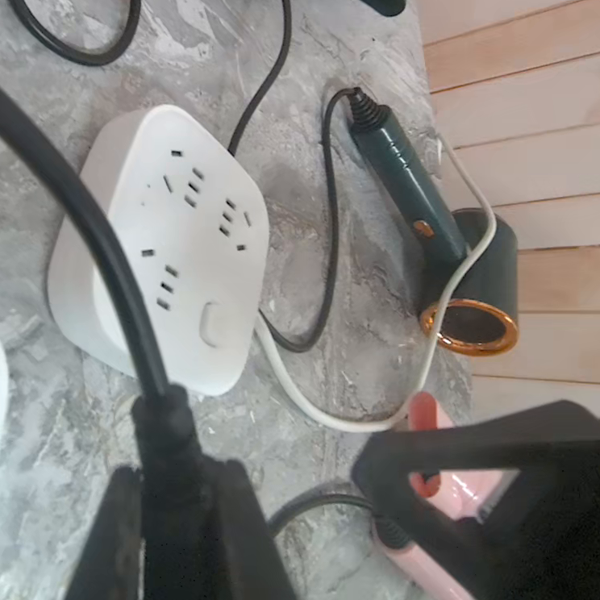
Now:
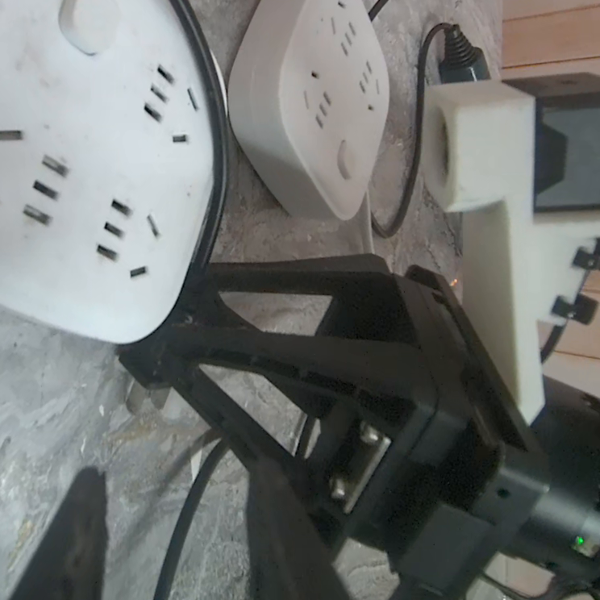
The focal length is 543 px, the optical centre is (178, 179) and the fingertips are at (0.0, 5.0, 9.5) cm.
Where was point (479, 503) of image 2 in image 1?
out of view
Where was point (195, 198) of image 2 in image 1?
out of view
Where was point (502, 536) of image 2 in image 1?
out of view
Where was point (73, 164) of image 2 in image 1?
out of view
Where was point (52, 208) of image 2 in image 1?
out of view
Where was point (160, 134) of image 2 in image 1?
out of view
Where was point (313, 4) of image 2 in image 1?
[132, 174]
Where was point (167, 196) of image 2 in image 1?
out of view
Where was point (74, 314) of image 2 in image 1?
out of view
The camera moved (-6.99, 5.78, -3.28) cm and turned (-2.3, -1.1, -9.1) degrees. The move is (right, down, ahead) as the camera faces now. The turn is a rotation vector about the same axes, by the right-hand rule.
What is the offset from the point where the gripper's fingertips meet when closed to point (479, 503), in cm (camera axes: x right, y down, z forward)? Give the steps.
Same point in image 1: out of view, so can't triangulate
Estimated depth ≈ 13.6 cm
Right of the camera ≈ 7.6 cm
Down from the camera ≈ 7.6 cm
Offset = (right, down, depth) - fingertips = (7.6, 7.6, 13.6) - (0.0, 5.0, 9.5) = (7.6, 2.6, 4.1) cm
Between the fingers? no
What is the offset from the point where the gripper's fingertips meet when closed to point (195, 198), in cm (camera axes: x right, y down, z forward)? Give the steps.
Same point in image 1: out of view, so can't triangulate
Estimated depth ≈ 17.6 cm
Right of the camera = (x - centre x) · depth / focal length = (195 - 178) · 17.6 / 543 = 0.6 cm
Down from the camera = (y - centre y) · depth / focal length = (198 - 179) · 17.6 / 543 = 0.6 cm
Offset = (right, down, depth) - fingertips = (0.6, 0.6, 17.6) - (0.0, 5.0, 9.5) = (0.6, -4.4, 8.1) cm
Between the fingers? no
